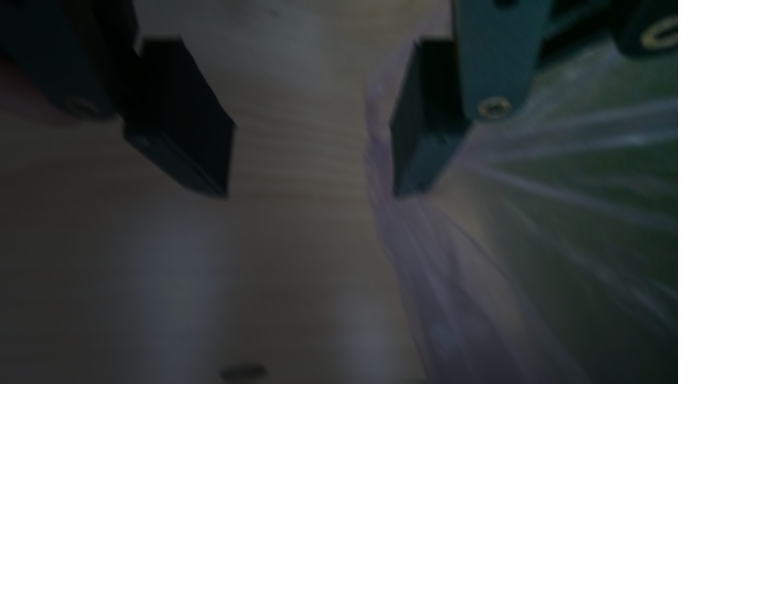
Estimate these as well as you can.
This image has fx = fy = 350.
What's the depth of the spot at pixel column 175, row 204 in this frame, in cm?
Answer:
Roughly 19.2 cm
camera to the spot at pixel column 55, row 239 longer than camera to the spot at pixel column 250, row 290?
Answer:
Nope
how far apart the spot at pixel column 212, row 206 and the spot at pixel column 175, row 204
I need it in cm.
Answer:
Roughly 1.9 cm
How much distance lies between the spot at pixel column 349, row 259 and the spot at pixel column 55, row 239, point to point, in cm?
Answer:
Roughly 18.1 cm
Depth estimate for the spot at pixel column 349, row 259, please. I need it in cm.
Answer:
Roughly 25.9 cm
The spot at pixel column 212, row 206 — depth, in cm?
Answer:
Roughly 19.9 cm
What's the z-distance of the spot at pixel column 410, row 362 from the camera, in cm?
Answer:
Roughly 44.3 cm
